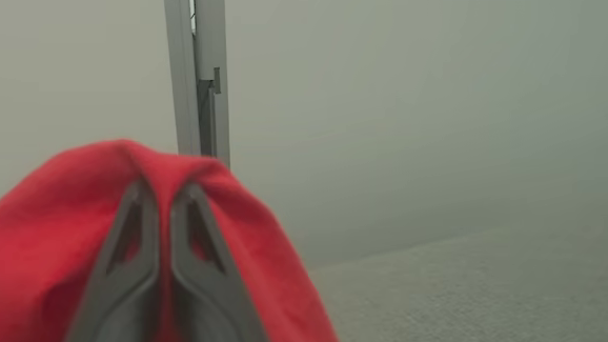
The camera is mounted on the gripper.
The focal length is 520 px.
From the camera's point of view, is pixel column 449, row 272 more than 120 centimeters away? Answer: no
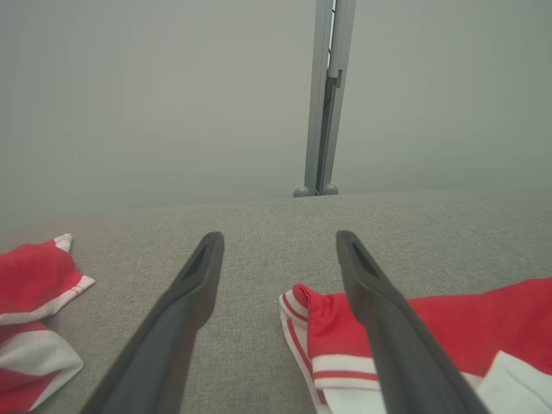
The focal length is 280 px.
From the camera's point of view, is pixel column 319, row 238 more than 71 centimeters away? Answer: no
